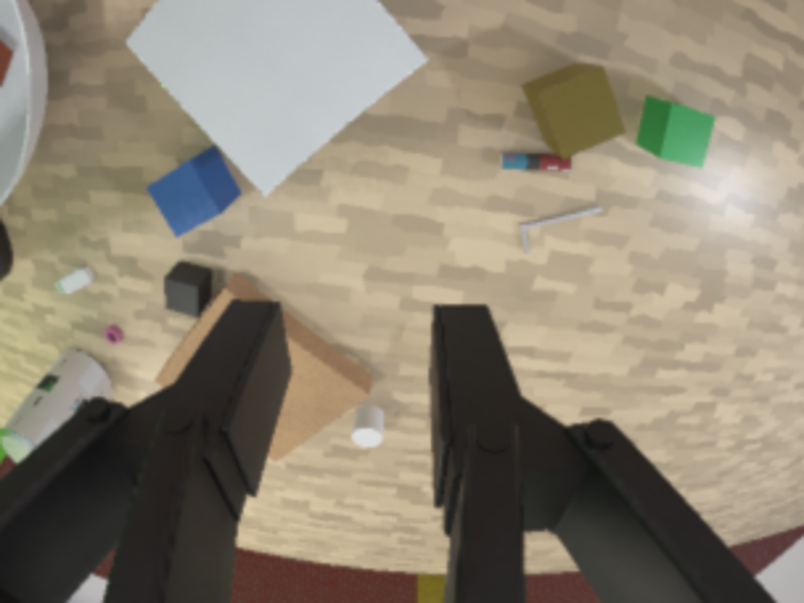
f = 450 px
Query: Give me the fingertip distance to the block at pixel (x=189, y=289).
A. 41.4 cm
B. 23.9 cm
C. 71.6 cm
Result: B. 23.9 cm
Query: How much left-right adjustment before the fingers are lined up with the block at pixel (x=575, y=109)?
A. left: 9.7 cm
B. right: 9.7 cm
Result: B. right: 9.7 cm
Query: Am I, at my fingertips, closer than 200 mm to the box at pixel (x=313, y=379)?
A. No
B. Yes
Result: A. No
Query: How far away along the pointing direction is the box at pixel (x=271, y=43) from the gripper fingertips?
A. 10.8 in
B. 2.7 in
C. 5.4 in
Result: C. 5.4 in
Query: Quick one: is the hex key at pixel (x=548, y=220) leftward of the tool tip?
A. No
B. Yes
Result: A. No
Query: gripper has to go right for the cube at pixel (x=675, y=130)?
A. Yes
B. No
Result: A. Yes
